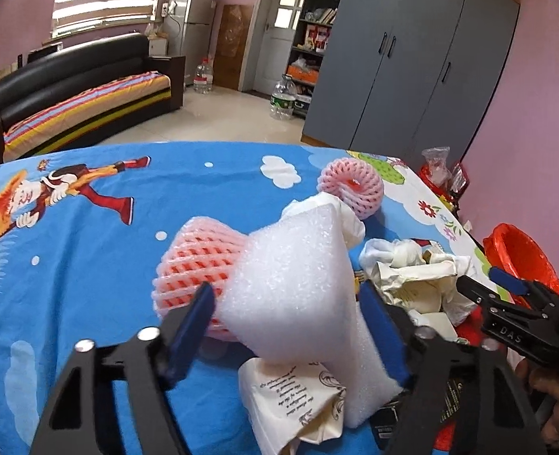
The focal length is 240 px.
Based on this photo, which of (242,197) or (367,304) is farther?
(242,197)

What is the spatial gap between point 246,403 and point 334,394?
2.24 inches

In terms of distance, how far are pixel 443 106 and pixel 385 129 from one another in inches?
18.86

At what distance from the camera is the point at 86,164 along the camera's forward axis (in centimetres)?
29.0

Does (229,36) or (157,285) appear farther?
(229,36)

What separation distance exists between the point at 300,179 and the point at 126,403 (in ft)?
1.126

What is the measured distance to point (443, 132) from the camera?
4.299ft

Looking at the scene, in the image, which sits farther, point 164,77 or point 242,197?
point 164,77

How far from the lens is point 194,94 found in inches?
96.26

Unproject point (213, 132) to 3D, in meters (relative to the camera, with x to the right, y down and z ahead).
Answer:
(-0.521, -0.740, 1.774)

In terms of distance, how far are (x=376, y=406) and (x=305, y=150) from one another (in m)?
0.403

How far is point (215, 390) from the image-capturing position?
14.3 centimetres

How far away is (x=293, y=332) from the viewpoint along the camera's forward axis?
0.092 metres

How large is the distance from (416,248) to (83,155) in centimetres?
51.8

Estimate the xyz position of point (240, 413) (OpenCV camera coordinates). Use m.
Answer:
(-0.028, 0.132, 0.134)

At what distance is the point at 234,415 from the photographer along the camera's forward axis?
132 mm

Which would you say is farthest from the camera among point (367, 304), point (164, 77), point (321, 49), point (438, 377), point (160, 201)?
point (321, 49)

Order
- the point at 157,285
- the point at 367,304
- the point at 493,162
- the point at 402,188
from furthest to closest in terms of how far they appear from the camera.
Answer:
the point at 493,162
the point at 402,188
the point at 157,285
the point at 367,304

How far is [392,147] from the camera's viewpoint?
1.567m

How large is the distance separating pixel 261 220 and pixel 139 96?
1.928m

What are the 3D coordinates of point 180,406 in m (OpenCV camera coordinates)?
(-0.071, 0.126, 0.128)

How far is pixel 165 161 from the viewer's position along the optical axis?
0.328m

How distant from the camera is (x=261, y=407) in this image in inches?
4.31
